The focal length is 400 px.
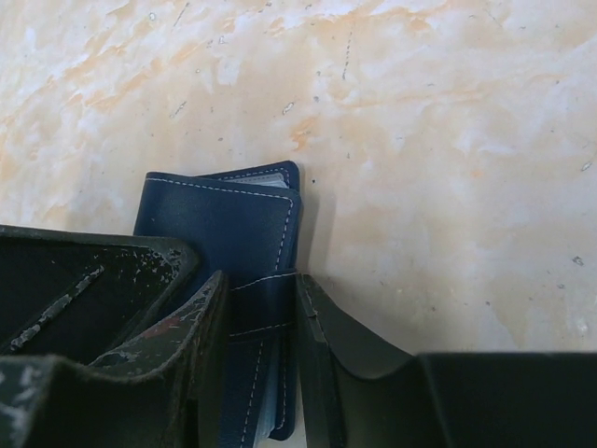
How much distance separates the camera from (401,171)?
5.88 inches

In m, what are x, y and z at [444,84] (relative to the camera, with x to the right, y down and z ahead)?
(0.053, -0.051, 0.150)

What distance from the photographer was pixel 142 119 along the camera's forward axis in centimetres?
21.0

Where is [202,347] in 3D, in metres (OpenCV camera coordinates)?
(-0.021, 0.028, 0.089)

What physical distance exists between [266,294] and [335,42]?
11.0 centimetres

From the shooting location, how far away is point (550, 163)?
13.1 centimetres

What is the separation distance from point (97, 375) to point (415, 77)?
150 mm

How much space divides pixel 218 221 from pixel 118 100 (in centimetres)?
11.8

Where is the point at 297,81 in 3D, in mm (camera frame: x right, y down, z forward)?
(-1, -62, 176)

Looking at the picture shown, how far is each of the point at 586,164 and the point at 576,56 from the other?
0.121 feet

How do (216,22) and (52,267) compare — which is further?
(216,22)

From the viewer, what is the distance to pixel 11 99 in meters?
0.268

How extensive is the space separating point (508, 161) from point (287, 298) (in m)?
0.087

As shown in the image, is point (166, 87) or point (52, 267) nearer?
point (52, 267)

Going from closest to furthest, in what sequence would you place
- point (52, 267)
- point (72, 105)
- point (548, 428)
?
point (548, 428), point (52, 267), point (72, 105)

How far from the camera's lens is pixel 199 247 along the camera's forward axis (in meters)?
0.157

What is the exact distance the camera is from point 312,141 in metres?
0.167

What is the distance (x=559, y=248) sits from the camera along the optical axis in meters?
0.125

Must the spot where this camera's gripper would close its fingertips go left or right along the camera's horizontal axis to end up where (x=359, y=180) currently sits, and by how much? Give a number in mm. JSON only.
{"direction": "right", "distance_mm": 35}

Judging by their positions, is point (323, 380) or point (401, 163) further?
point (401, 163)

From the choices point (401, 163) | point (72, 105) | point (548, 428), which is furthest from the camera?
point (72, 105)

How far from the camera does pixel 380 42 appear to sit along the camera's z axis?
6.46 inches

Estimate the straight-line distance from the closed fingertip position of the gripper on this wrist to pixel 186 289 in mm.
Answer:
30

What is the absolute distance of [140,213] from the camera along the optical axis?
6.71 inches

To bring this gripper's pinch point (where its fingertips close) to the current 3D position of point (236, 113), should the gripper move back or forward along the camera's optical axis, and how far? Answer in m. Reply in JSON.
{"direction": "forward", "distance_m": 0.037}

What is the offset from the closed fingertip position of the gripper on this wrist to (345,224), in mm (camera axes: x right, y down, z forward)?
(30, -21, 5)

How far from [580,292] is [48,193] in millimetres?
257
